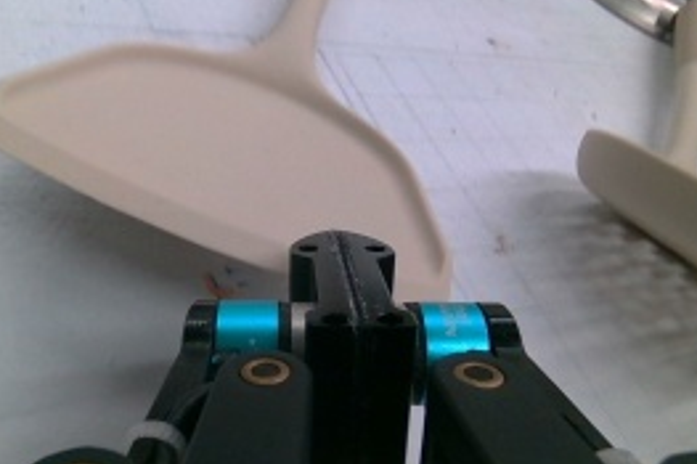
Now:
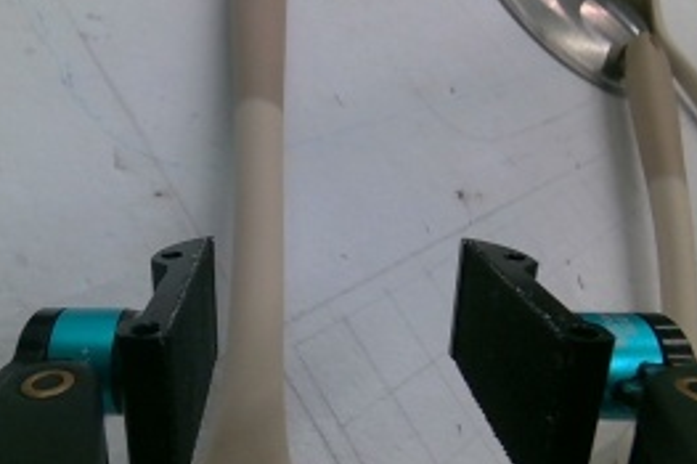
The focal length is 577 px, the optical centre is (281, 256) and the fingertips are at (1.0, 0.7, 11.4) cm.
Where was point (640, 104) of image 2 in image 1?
[681, 33]
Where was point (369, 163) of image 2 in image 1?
[418, 6]
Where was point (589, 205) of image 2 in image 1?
[618, 85]
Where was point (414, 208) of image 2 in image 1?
[449, 35]
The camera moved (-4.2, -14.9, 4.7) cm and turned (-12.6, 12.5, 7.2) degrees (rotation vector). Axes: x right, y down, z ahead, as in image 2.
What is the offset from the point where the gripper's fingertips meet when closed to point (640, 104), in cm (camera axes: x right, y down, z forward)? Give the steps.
Same point in image 1: (681, 33)
Lens distortion: small
Without the rotation = (681, 33) rotated by (12.6, -12.5, -7.2) degrees = (514, -134)
Parallax in y = -134 − 104 = -238 px
Pixels from centre = -134 − 256 = -390 px
Depth = (focal length × move down − pixels from centre × move ahead) / parallax = (577 × (-14.9) − (-390) × 4.7) / (-238) = (-8597.3 − (-1833)) / (-238) = -6764.3 / (-238) = 28.4 cm
Right of the camera ≈ 17.8 cm
Down from the camera ≈ -7.6 cm
From the fingertips = (right, down, depth) − fingertips = (17.8, -7.6, 28.4) − (1.0, 0.7, 11.4) = (16.8, -8.3, 17.0) cm
Between the fingers? no
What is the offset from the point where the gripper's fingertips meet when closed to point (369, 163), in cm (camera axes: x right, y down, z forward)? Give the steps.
Same point in image 1: (418, 6)
Lens distortion: small
Without the rotation = (418, 6) rotated by (12.6, -12.5, -7.2) degrees = (255, -165)
Parallax in y = -165 − 163 = -328 px
Pixels from centre = -165 − 256 = -421 px
Depth = (focal length × move down − pixels from centre × move ahead) / parallax = (577 × (-14.9) − (-421) × 4.7) / (-328) = (-8597.3 − (-1978.7)) / (-328) = -6618.6 / (-328) = 20.2 cm
Right of the camera = (x − centre x) × depth / focal length = (369 − 281) × 20.2 / 577 = 3.1 cm
Down from the camera = (y − centre y) × depth / focal length = (163 − 256) × 20.2 / 577 = -3.3 cm
From the fingertips = (right, down, depth) − fingertips = (3.1, -3.3, 20.2) − (1.0, 0.7, 11.4) = (2.1, -4.0, 8.8) cm
Between the fingers? no
